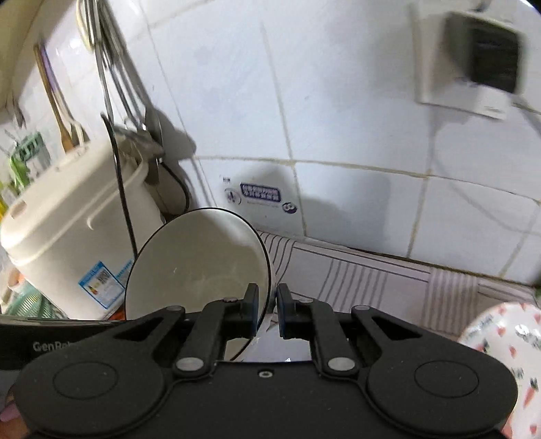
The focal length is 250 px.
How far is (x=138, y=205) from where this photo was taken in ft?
1.10

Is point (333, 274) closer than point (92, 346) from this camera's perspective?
No

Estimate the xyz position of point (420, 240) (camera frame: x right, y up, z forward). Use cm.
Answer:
(18.5, -2.4, 27.6)

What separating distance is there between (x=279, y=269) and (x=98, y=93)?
455mm

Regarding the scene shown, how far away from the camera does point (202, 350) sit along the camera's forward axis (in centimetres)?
5.9

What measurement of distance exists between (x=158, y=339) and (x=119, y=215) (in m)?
0.29

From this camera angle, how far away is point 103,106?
1.234 ft

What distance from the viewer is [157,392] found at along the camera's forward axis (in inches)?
1.62

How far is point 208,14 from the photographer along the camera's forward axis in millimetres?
203

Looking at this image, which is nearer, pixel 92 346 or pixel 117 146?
pixel 92 346

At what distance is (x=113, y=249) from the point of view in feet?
0.98

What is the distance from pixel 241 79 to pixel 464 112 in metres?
0.23

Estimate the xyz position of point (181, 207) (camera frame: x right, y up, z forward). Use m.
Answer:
(-0.163, 0.024, 0.450)

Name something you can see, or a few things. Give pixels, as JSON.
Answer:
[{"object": "carrot-printed dish", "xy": [503, 352]}]

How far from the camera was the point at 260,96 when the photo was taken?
25.5 centimetres

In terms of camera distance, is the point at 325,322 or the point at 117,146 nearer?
the point at 325,322

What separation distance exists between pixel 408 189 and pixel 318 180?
106mm

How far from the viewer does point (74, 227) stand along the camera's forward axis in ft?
0.79
